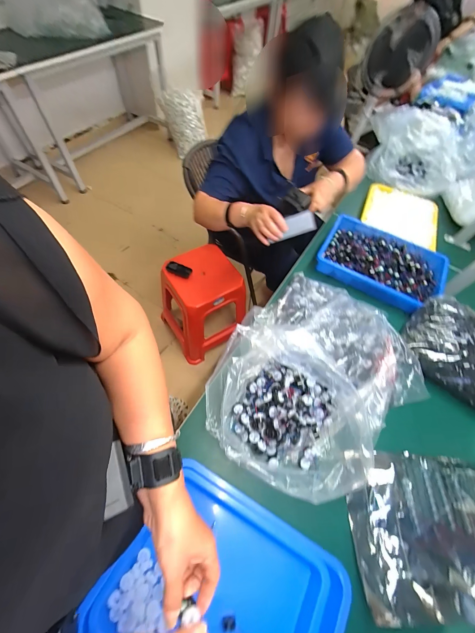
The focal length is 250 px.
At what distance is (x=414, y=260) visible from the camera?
31.46 inches

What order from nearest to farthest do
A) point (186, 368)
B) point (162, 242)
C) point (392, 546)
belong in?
point (392, 546), point (186, 368), point (162, 242)

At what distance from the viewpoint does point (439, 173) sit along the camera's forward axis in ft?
3.624

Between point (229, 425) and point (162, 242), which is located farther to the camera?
point (162, 242)

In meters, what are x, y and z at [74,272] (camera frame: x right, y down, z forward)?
(-0.130, -0.035, 0.197)

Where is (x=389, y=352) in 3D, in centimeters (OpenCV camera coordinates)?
(32.9, 7.9, 55.7)

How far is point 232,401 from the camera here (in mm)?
544

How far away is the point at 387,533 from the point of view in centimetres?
48.0

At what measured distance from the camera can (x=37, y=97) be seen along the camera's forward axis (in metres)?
1.509

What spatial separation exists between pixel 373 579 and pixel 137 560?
0.418 metres

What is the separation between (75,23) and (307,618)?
2.830 meters

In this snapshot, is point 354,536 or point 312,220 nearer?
point 354,536

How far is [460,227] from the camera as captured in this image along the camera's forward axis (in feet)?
3.249

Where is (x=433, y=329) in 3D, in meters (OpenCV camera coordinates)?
(0.498, 0.035, 0.658)

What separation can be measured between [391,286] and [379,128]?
119.7 centimetres

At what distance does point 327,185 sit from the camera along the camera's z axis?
0.775m

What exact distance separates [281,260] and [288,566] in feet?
3.804

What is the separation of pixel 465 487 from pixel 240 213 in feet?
2.663

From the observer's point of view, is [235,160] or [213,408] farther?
[235,160]

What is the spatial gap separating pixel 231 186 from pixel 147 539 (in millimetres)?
942

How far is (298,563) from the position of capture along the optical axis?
0.451 metres

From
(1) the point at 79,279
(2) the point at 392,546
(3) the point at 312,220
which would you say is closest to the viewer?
(1) the point at 79,279

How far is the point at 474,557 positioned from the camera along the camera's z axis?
1.481 ft
